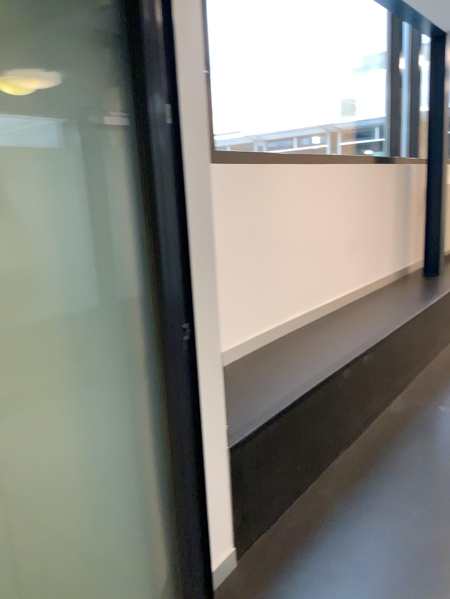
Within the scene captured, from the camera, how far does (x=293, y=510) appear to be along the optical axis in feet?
7.21

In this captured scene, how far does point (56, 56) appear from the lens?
1.16 meters

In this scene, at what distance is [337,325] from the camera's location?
3309 millimetres

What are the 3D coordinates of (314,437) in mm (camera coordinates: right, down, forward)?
(442, 710, 2443)

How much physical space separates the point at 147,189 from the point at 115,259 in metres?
0.22

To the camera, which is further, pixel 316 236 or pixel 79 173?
pixel 316 236

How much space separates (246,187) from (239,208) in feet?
0.44

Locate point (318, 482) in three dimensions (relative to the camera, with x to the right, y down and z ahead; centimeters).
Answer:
(46, 91, 240)

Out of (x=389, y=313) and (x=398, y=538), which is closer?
(x=398, y=538)

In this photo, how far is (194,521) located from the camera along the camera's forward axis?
1.51 m

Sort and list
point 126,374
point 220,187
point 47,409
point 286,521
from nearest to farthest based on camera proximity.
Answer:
point 47,409 → point 126,374 → point 286,521 → point 220,187

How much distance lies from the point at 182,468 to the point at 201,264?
0.66 metres

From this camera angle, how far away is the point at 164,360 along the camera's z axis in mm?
1409

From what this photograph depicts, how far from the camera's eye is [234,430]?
6.43 feet

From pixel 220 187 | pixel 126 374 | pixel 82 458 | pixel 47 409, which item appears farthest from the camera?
pixel 220 187

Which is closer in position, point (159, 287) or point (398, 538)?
point (159, 287)

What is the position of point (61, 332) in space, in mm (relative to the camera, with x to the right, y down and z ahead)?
(-405, 98, 1236)

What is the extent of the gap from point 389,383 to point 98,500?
2412 millimetres

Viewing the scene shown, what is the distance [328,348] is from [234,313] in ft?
1.98

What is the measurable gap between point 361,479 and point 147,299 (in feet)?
5.36

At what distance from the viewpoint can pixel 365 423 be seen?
2953 mm

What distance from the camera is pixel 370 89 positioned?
4480mm

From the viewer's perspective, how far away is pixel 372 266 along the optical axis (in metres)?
4.35
